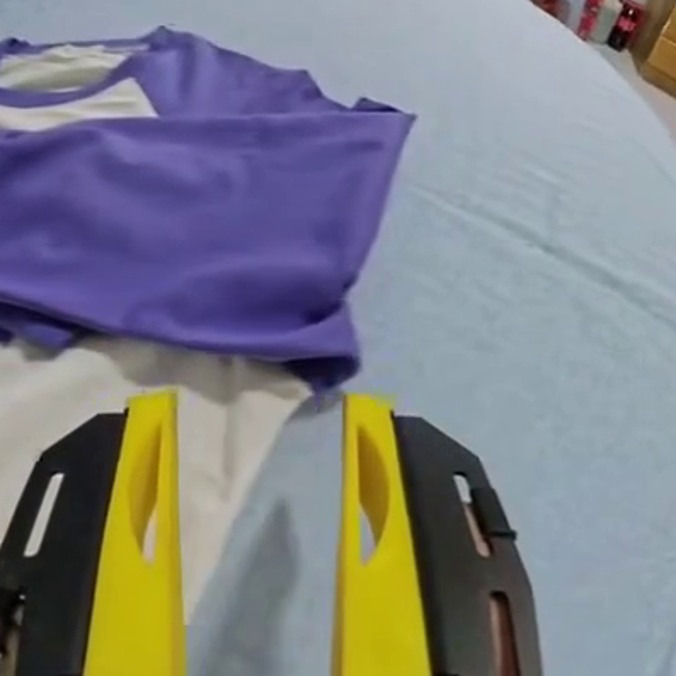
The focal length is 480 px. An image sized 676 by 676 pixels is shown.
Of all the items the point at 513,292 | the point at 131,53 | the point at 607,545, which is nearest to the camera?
the point at 607,545

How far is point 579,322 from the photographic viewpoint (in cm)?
30.6

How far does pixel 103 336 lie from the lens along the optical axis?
25.3cm

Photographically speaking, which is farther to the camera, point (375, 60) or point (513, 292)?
point (375, 60)

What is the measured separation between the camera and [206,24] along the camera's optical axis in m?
0.451

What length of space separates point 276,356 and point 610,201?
1.055 feet

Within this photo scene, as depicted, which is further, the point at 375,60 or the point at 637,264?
the point at 375,60

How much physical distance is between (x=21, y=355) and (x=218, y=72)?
30.6 cm

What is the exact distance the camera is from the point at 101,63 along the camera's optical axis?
15.22 inches

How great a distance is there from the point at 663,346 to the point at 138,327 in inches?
13.75

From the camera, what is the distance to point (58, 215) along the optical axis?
0.900 feet

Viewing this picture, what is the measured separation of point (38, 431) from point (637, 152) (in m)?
0.567

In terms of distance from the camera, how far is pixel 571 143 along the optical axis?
40.8 cm

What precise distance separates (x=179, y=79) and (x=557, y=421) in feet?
1.328

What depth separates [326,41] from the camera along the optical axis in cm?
44.6

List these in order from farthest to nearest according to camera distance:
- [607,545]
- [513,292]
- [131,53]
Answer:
[131,53] → [513,292] → [607,545]

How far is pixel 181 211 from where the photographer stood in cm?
29.1

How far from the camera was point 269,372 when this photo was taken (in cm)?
25.3

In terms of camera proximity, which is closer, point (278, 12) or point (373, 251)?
point (373, 251)

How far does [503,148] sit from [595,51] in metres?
0.354

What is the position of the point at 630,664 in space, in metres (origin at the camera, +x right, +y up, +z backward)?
(0.176, -0.170, -0.202)

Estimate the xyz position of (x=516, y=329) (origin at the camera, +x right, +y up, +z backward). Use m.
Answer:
(0.114, 0.008, -0.296)

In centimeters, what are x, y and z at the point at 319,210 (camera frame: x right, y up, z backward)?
(-1.0, 8.3, -30.7)
